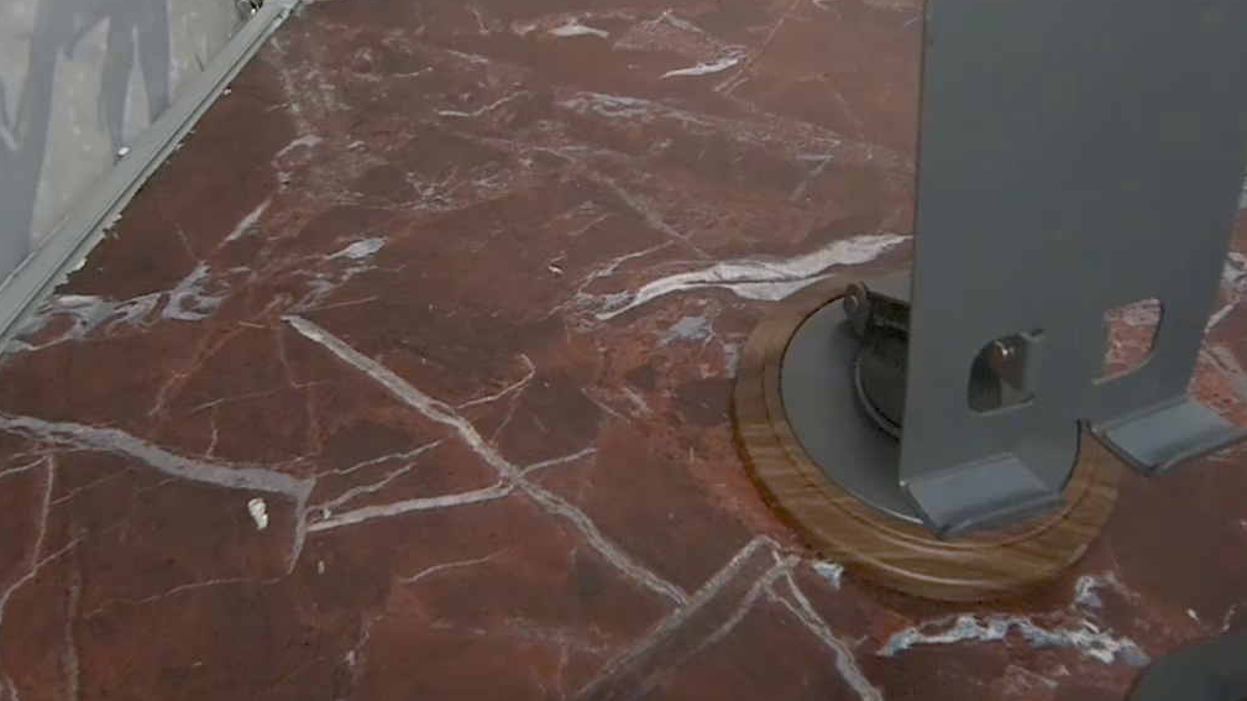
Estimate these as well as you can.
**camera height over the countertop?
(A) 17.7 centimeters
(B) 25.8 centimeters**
A

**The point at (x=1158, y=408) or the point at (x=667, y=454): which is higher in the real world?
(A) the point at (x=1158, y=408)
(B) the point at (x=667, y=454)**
A

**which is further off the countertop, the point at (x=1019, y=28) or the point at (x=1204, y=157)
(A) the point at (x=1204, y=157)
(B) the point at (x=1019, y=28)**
B

